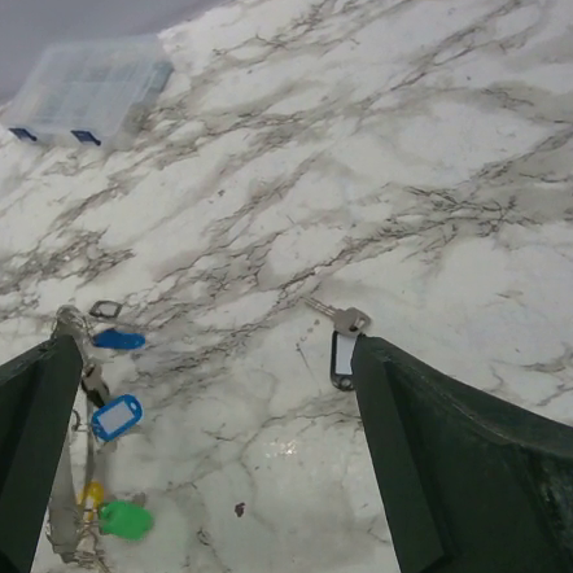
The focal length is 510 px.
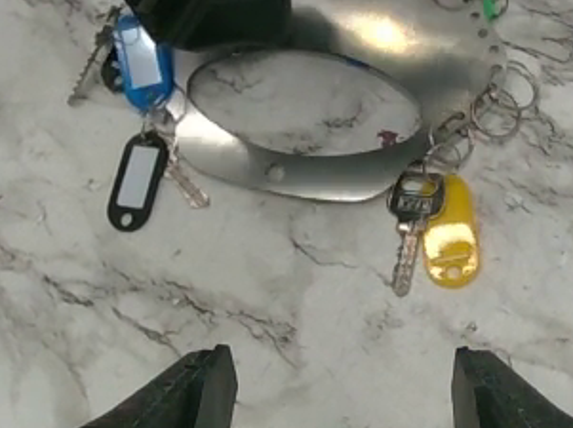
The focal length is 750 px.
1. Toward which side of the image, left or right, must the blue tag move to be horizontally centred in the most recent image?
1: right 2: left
1
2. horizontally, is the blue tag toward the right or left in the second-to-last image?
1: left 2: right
1
